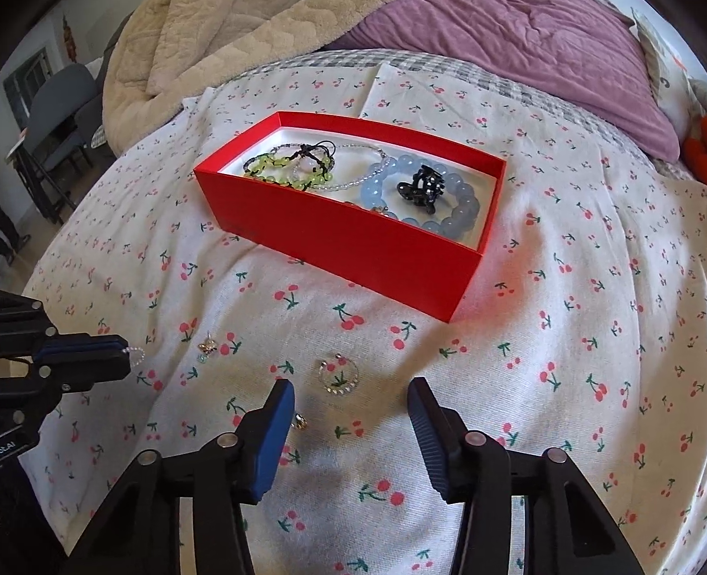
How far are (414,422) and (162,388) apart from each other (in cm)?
13.8

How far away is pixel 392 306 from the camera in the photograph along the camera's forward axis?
5.97 inches

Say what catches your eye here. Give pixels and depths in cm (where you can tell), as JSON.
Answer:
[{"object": "green bead bracelet", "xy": [281, 171]}, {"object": "clear bead strand", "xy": [351, 183]}, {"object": "pale blue bead", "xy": [203, 358], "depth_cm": 14.1}, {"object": "purple pillow", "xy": [513, 46]}, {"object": "hoop earring", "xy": [339, 373]}, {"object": "small bead chain", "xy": [138, 353]}]

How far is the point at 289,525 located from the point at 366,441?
5.5 centimetres

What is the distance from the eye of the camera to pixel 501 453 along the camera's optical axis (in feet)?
0.206

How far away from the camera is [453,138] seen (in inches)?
9.60

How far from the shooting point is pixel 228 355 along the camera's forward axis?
14.1 cm

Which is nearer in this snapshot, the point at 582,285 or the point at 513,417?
the point at 513,417

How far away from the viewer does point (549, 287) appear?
0.472 feet

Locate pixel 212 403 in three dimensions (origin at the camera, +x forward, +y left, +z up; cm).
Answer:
(12.7, 7.4, -5.9)

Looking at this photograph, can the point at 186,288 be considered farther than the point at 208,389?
Yes

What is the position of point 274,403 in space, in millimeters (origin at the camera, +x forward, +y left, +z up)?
(95, 29, -41)

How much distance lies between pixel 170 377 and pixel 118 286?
10.6 centimetres

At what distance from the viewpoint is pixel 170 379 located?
133 millimetres

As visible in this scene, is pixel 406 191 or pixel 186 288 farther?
pixel 186 288

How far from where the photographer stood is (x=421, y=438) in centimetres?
9.3

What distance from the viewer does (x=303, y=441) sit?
0.116m

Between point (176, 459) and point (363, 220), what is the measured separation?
11.5 centimetres
